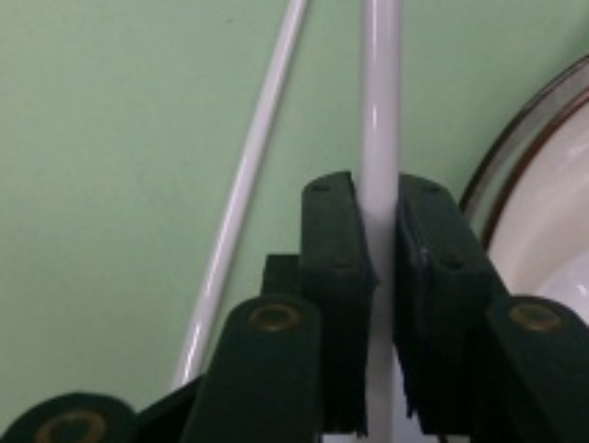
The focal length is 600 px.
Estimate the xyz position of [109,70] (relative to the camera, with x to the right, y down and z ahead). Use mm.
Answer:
(-58, -47, 188)

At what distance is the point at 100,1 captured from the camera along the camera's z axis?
18.7 centimetres

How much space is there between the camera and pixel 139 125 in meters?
0.19

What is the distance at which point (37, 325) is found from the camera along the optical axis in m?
0.19

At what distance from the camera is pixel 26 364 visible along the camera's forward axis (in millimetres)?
194

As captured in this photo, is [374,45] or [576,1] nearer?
[374,45]

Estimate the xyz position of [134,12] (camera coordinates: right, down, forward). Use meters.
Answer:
(-0.050, -0.065, 0.186)

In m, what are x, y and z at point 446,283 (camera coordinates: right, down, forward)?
(0.019, 0.008, 0.074)

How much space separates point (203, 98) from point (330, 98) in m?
0.04

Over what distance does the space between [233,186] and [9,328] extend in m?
0.08

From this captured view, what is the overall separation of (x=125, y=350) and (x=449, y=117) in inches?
4.85

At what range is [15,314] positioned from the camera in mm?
194

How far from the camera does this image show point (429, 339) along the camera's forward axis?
76 millimetres

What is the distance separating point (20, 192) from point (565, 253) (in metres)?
0.16

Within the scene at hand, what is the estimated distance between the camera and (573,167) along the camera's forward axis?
13.5 centimetres

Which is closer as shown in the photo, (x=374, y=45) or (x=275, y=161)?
(x=374, y=45)

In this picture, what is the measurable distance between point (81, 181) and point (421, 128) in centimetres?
10.7

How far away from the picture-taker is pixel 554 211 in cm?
14.4

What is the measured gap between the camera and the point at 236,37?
0.18 metres

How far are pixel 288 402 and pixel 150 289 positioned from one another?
14.1 centimetres
